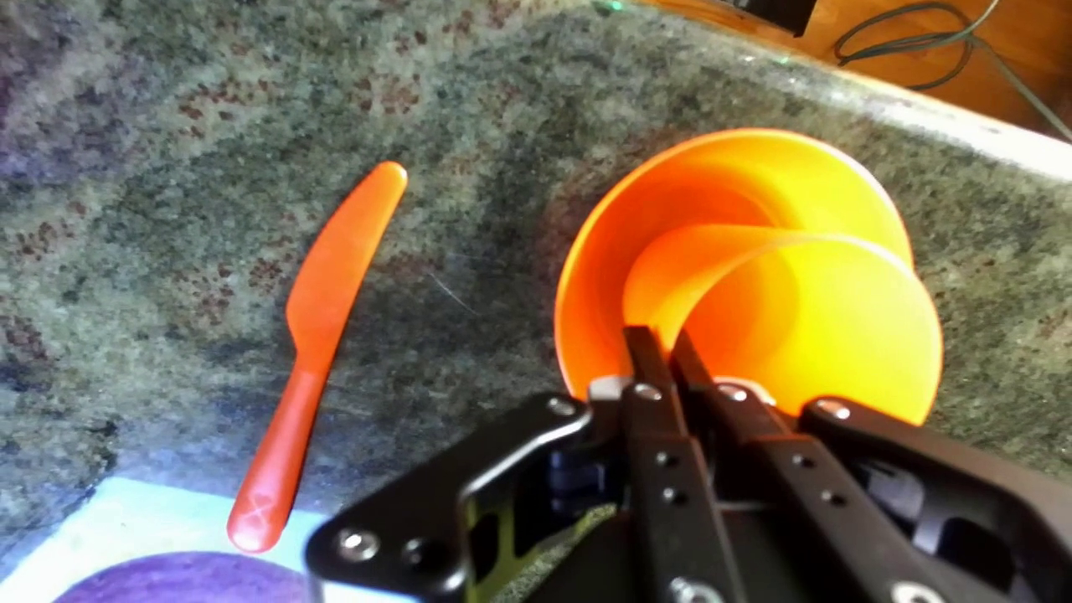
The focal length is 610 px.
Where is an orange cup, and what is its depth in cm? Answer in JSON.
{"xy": [837, 327], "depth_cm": 20.5}
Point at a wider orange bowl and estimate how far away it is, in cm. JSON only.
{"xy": [597, 276], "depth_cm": 22.9}
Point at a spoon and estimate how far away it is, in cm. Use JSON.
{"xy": [322, 335], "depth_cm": 23.7}
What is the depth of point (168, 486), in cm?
25.3
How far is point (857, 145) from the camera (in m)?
0.236
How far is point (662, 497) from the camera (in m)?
0.088
